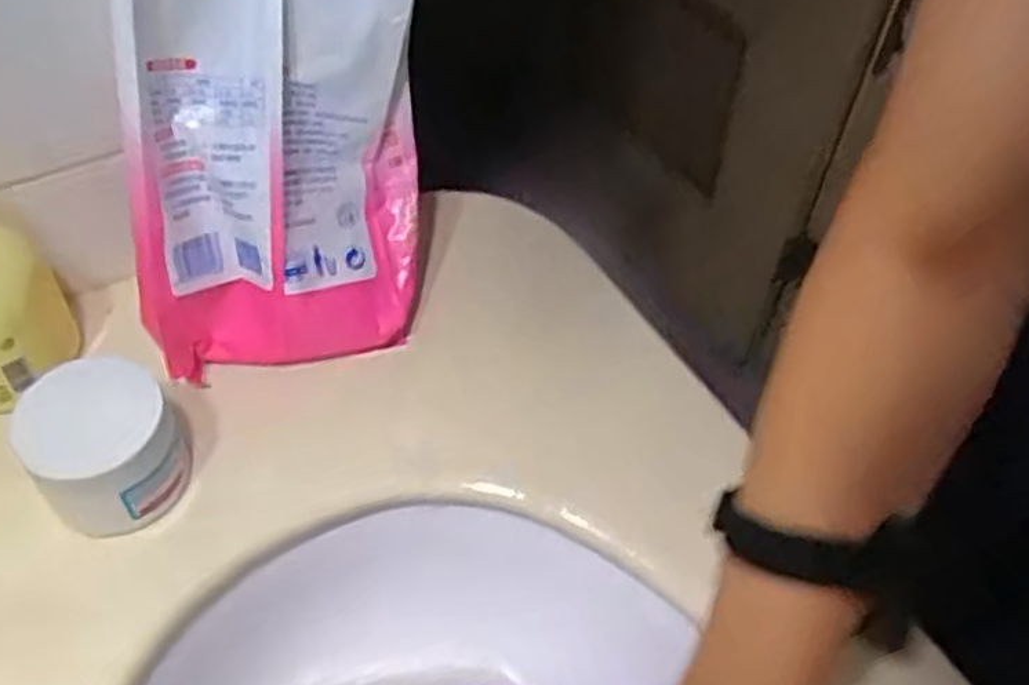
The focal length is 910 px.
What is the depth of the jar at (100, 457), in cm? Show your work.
Edge pixels: (55, 368), (155, 520)
Real size: about 9.9 cm
Size in the image = sqrt((155 - 55)^2 + (520 - 368)^2) = 182 px
Depth = focal length * real size / size in the image = 910 * 9.9 / 182 = 49.5 cm
